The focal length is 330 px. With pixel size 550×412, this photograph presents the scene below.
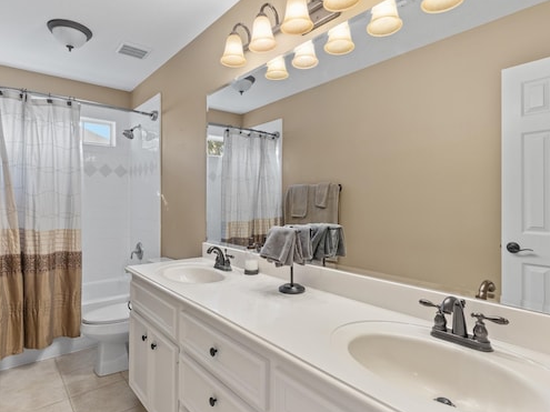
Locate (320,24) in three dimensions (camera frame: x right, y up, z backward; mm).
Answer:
(202, 825, -1520)

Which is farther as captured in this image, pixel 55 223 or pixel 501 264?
pixel 55 223

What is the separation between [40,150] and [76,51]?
833 mm

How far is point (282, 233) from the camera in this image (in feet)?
4.74

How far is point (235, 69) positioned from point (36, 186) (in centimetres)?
173

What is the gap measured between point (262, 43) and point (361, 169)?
2.71 ft

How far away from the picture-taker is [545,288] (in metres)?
1.00

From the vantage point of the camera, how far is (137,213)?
10.8 feet

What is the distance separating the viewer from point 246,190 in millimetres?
1975

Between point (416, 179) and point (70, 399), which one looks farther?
point (70, 399)

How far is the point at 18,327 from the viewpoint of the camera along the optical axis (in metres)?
2.27

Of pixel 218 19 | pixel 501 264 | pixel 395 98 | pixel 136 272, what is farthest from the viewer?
pixel 218 19

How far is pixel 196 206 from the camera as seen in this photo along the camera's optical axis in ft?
7.71

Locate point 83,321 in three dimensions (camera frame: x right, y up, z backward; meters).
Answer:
(-1.36, -0.82, -2.27)

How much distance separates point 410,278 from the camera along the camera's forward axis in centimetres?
126

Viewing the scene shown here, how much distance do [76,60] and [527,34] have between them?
118 inches

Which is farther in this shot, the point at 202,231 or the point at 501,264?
the point at 202,231

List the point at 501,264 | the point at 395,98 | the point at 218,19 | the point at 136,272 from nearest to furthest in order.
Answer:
the point at 501,264
the point at 395,98
the point at 136,272
the point at 218,19

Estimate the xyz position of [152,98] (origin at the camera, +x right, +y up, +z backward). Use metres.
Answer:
(-1.13, 0.99, -2.95)

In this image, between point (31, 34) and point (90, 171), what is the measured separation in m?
1.32

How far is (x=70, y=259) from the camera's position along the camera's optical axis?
250cm

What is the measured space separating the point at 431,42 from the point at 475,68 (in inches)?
7.5

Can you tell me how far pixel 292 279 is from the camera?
151cm
